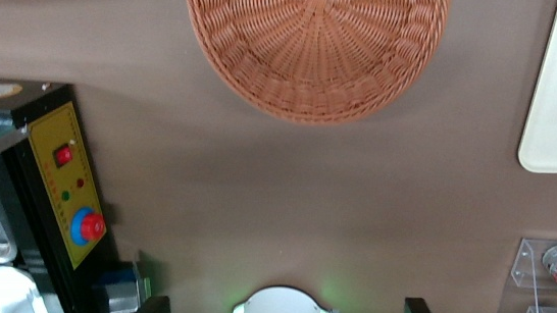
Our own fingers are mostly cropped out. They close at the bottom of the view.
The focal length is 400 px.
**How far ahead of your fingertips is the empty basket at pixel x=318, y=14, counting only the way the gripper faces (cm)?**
35.8 centimeters

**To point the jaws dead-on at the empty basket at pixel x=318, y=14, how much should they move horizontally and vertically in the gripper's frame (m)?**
right by 0.013 meters / up by 0.195 meters

